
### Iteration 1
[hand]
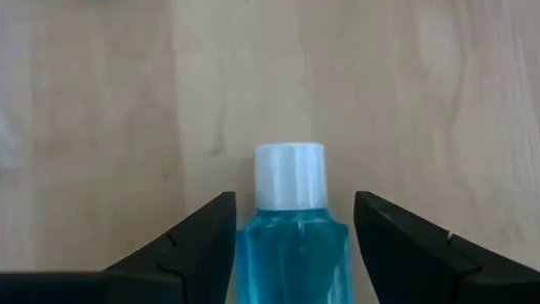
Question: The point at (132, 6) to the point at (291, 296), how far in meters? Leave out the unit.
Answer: 0.108

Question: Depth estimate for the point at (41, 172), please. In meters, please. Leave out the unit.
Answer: 0.105

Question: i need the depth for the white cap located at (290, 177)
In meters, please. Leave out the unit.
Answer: 0.095


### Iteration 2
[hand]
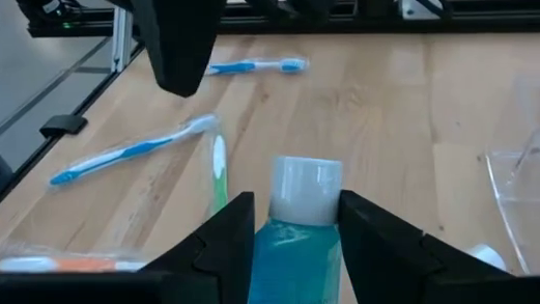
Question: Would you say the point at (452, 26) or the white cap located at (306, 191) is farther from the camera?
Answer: point at (452, 26)

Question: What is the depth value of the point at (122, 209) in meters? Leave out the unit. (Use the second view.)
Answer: 0.314

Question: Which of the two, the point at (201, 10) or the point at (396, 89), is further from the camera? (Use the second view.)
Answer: point at (396, 89)

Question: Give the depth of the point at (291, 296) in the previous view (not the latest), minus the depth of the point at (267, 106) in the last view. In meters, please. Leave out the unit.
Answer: -0.300

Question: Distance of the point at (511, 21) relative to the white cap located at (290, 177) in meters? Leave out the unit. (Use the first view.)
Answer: 0.119

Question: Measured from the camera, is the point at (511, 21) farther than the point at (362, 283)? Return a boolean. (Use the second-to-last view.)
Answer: true

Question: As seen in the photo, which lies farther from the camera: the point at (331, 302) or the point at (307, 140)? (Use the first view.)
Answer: point at (307, 140)

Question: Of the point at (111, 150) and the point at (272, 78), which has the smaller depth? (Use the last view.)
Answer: point at (111, 150)

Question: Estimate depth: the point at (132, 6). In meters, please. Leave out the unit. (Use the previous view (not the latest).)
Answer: 0.115

